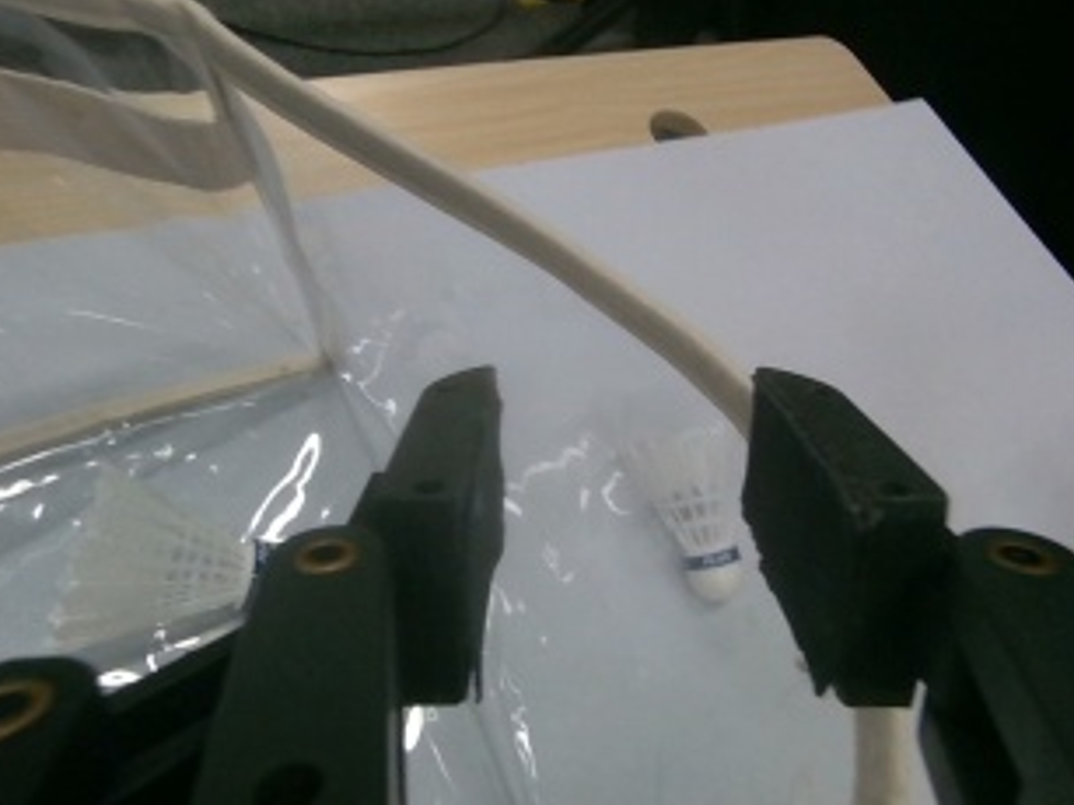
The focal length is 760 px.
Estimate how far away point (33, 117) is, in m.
0.188
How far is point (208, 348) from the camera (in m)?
0.326
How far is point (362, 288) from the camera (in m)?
0.366
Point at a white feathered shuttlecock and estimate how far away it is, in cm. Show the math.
Location: (159, 568)
Opposite edges: (75, 554), (218, 609)
Apparent span = sqrt((218 - 75)**2 + (609 - 554)**2) = 153 px
Real span ~ 5.1 cm
Depth = focal length * real span / apparent span = 760 * 5.1 / 153 = 25.3 cm
